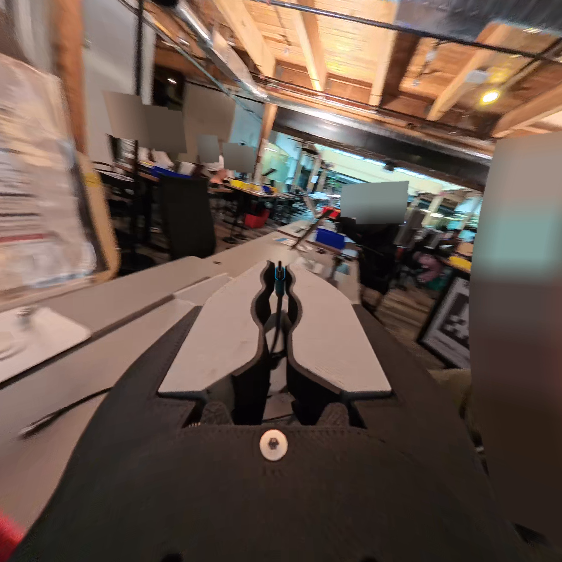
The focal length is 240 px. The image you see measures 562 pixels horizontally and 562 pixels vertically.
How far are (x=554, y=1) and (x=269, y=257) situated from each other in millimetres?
2509

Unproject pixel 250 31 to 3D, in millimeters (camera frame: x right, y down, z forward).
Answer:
(-541, -4506, 4253)

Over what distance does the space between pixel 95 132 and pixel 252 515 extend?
577.6cm

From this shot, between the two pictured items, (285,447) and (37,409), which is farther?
(37,409)

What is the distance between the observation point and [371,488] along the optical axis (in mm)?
44

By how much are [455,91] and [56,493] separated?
5.457 m

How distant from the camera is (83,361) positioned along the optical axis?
0.425 metres

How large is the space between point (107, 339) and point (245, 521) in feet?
1.876

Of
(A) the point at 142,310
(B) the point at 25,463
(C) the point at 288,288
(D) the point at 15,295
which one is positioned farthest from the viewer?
(A) the point at 142,310

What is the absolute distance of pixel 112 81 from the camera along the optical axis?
13.531ft

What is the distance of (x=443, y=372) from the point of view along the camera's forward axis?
1.373ft

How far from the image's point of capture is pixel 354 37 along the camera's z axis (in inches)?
148.52

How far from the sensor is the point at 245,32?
412.3 cm

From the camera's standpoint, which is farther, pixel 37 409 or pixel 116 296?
pixel 116 296

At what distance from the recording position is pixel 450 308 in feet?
2.576

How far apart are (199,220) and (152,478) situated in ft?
4.444

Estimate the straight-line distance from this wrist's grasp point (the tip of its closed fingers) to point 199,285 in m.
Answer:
0.501

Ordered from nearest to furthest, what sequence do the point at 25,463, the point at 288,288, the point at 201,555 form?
the point at 201,555
the point at 288,288
the point at 25,463

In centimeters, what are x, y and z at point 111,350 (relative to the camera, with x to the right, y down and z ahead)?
(-33.4, 13.7, 46.4)

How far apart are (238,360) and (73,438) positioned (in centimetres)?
41.4

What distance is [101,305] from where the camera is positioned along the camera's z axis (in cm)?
57.0

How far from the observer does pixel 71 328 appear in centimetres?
47.8

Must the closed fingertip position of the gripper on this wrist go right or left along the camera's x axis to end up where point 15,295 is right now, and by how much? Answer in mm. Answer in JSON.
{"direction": "left", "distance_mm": 371}

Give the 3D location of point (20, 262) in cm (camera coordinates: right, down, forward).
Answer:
(-37.1, -2.6, 33.6)

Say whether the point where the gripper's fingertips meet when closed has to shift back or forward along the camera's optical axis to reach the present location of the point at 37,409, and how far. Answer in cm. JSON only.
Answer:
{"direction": "forward", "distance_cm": 19.4}

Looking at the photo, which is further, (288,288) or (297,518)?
(288,288)

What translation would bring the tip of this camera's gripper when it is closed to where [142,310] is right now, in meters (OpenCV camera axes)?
(-0.351, 0.084, 0.454)
